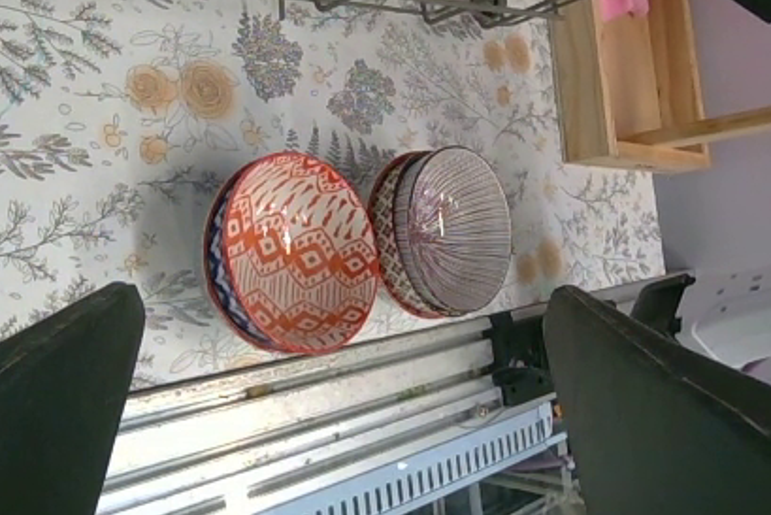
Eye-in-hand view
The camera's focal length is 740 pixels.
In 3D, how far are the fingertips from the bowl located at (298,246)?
328 mm
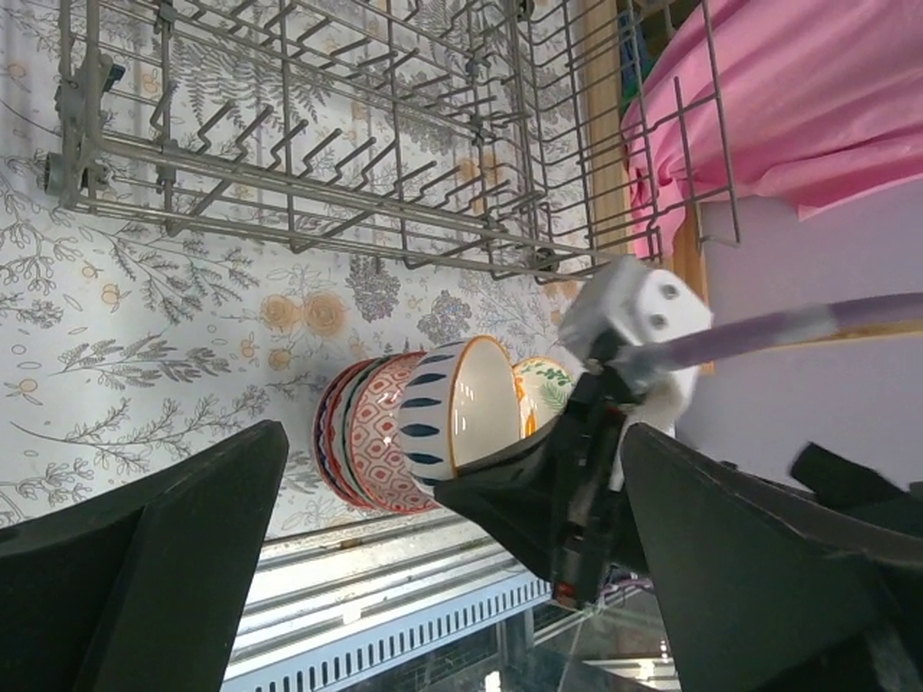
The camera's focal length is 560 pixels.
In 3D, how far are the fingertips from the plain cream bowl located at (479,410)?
243 mm
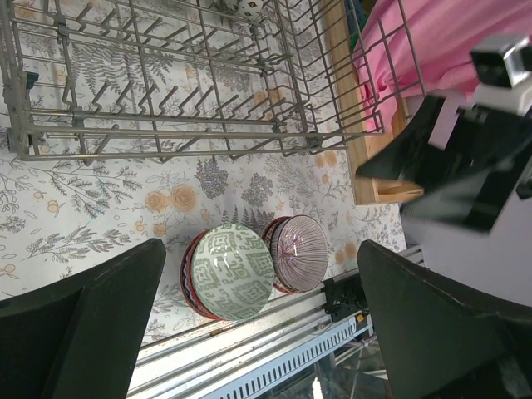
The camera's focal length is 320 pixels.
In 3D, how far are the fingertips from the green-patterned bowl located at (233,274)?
311 mm
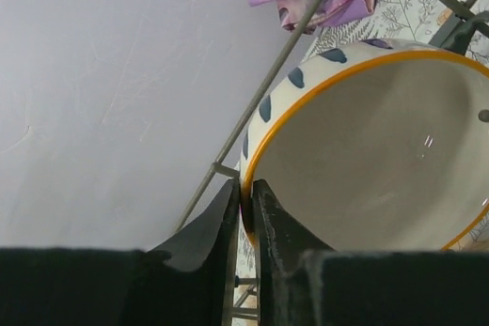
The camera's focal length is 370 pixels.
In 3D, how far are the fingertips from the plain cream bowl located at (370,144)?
62 mm
